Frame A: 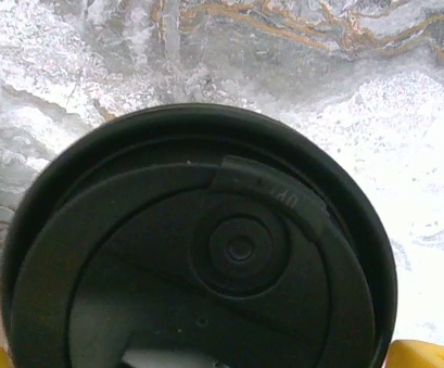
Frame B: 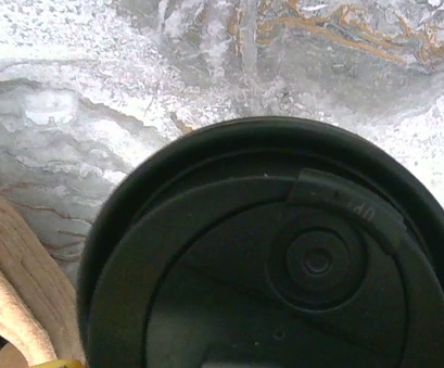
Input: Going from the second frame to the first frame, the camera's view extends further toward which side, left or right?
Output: right
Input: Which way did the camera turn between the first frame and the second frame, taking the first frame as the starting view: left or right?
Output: left
